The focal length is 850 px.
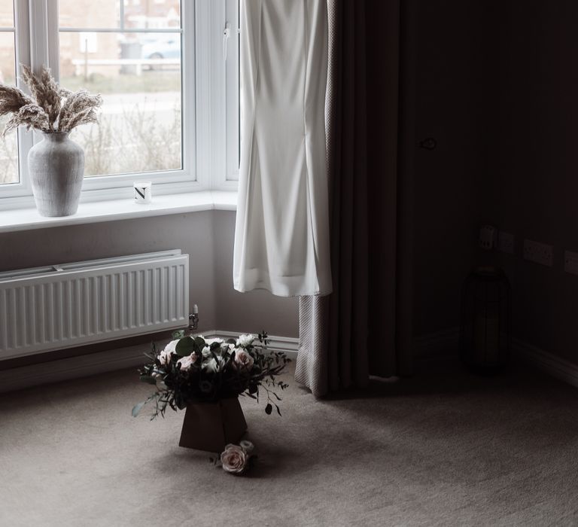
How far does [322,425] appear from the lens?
3166 millimetres

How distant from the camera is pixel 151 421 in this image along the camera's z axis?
316 centimetres

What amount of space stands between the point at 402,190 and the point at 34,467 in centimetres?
175

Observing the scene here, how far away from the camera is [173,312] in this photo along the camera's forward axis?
362cm

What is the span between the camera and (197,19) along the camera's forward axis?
3670 mm

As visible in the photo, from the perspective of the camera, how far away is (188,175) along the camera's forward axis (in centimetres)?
385

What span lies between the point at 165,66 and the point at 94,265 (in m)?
0.94

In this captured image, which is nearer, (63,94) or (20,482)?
(20,482)

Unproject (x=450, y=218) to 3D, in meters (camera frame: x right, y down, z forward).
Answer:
(0.73, -0.20, 3.82)

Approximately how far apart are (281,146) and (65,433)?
4.36 ft

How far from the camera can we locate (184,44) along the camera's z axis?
369 cm

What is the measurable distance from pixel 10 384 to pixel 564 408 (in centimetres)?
221

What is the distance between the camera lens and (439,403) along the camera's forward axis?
3381 mm

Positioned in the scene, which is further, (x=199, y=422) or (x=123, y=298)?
(x=123, y=298)

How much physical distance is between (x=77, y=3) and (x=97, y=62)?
9.8 inches

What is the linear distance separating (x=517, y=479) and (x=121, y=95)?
2.22 m

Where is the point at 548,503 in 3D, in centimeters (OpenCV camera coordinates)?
(81, 75, 266)

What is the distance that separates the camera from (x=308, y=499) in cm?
266

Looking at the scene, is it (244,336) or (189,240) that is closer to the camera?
(244,336)

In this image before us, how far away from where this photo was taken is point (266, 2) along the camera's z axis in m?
3.13

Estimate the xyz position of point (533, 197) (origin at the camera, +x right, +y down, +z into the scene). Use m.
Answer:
(1.06, -0.28, 3.66)
